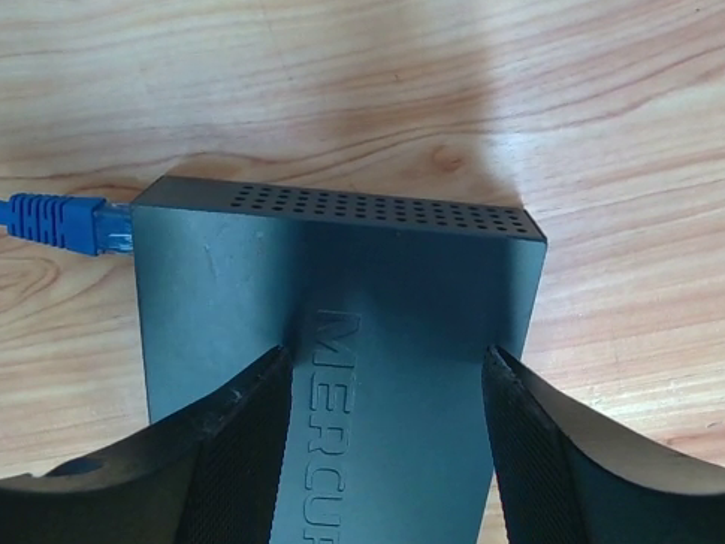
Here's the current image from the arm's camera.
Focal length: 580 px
Give me the range from the camera to the blue plug at pixel (62,220). 0.147 m.
Roughly how far is pixel (455,114) from the blue plug at pixel (62,220) in the actual scene? 0.103 m.
What's the camera's distance to pixel (455,114)? 0.150 m.
What is the distance between the camera and pixel (171,24)? 0.143 m.
If you measured straight from pixel (171,24) to pixel (102,112) with a ruler, what would you get? 0.029 m.
Find the depth of pixel (683,79). 0.145 m.
